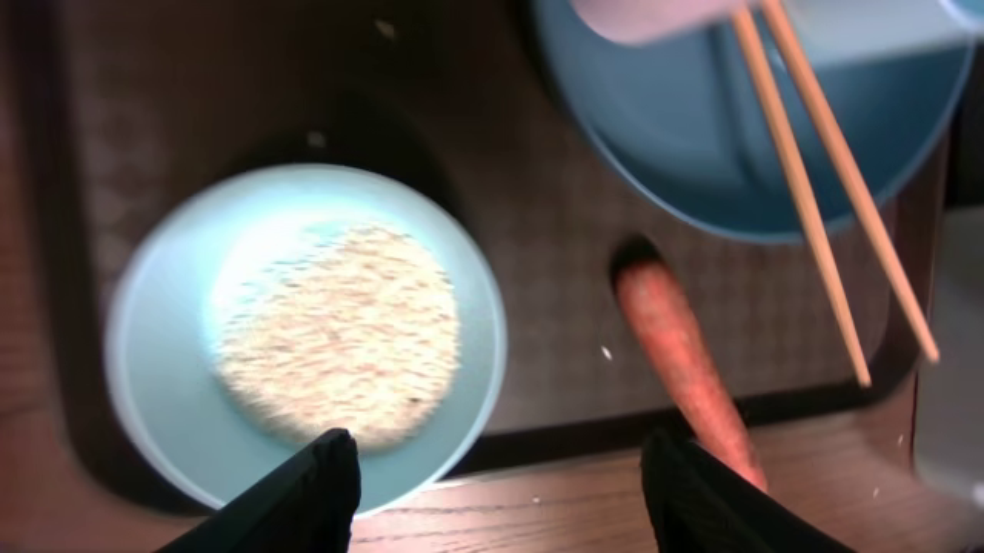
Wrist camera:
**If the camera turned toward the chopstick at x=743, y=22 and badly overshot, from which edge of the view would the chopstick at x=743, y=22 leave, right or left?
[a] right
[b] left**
b

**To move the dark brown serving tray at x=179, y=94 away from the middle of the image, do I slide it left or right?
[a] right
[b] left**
b

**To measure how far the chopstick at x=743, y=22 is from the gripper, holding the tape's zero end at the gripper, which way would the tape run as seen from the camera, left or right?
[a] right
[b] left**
a

